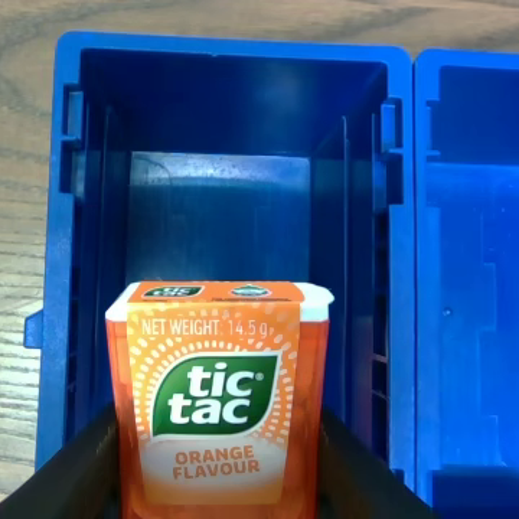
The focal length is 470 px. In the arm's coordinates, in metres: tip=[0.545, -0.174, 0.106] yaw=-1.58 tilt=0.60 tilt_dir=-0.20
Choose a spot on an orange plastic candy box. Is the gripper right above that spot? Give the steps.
Orange plastic candy box: at (219, 389)
Spot straight below the gripper: (210, 433)
Error right in the picture: about 0.000 m
Error up in the picture: about 0.012 m
Picture right, in the arm's axes = (cos(yaw), sin(yaw)) = (cos(-1.58), sin(-1.58)) = (-0.009, -1.000)
Picture up, in the arm's axes = (-sin(yaw), cos(yaw)) = (1.000, -0.009)
Move = error right * picture right + error up * picture up = 0.000 * (-0.009, -1.000) + 0.012 * (1.000, -0.009) = (0.012, 0.000) m
Target = tip + move = (0.545, -0.174) + (0.012, 0.000) = (0.557, -0.174) m
Distance to move = sqrt(0.012^2 + 0.000^2) = 0.012 m
Lined up (within 0.02 m)? 0.012 < 0.02, so yes
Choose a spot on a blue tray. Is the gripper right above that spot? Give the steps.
Blue tray: at (78, 216)
Spot straight below the gripper: (210, 433)
Error right in the picture: about -0.035 m
Error up in the picture: about 0.051 m
Picture right, in the arm's axes = (cos(yaw), sin(yaw)) = (cos(-1.58), sin(-1.58)) = (-0.009, -1.000)
Picture up, in the arm's axes = (-sin(yaw), cos(yaw)) = (1.000, -0.009)
Move = error right * picture right + error up * picture up = -0.035 * (-0.009, -1.000) + 0.051 * (1.000, -0.009) = (0.051, 0.035) m
Target = tip + move = (0.545, -0.174) + (0.051, 0.035) = (0.596, -0.139) m
Distance to move = sqrt(0.051^2 + 0.035^2) = 0.062 m
Lined up (within 0.02 m)? 0.062 >= 0.02, so no
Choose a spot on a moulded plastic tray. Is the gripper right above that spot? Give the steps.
Moulded plastic tray: at (234, 56)
Spot straight below the gripper: (210, 433)
Error right in the picture: about 0.006 m
Error up in the picture: about 0.095 m
Picture right, in the arm's axes = (cos(yaw), sin(yaw)) = (cos(-1.58), sin(-1.58)) = (-0.009, -1.000)
Picture up, in the arm's axes = (-sin(yaw), cos(yaw)) = (1.000, -0.009)
Move = error right * picture right + error up * picture up = 0.006 * (-0.009, -1.000) + 0.095 * (1.000, -0.009) = (0.095, -0.007) m
Target = tip + move = (0.545, -0.174) + (0.095, -0.007) = (0.640, -0.181) m
Distance to move = sqrt(0.095^2 + (-0.007)^2) = 0.095 m
Lined up (within 0.02 m)? 0.095 >= 0.02, so no
